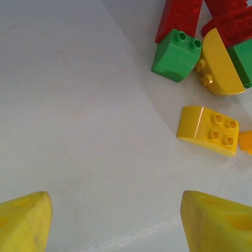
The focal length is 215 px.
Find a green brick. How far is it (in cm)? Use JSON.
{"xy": [177, 54], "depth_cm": 18.6}
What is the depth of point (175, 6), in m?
0.202
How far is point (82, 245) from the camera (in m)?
0.163
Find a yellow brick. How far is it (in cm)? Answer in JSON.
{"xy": [209, 130], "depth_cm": 19.1}
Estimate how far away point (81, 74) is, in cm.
18.5
